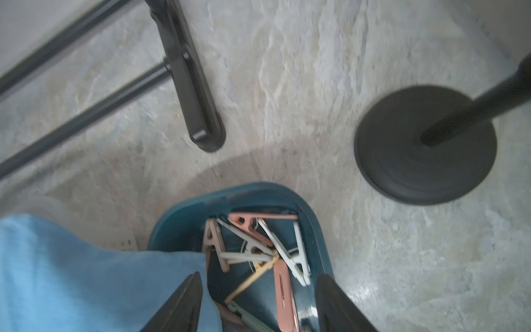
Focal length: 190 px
Query: From the camera, how far is the coral pink plastic clothespin located at [235, 216]? Use centimeters.
Result: It's about 21.5 centimeters away.
Query: How far ahead along the tool axis is the teal tray located at [177, 232] from the TCP? Use centimeters.
Result: Close to 9.1 centimeters.
Query: How far is the coral pink plastic clothespin located at [235, 216] displaced sideways from the gripper fingers? Use centimeters.
Result: 2.7 centimeters to the left to line up with the coral pink plastic clothespin located at [235, 216].
Query: Which way to the teal tray located at [177, 232] from the tool tip, left or right?
Result: It's left for the teal tray located at [177, 232].
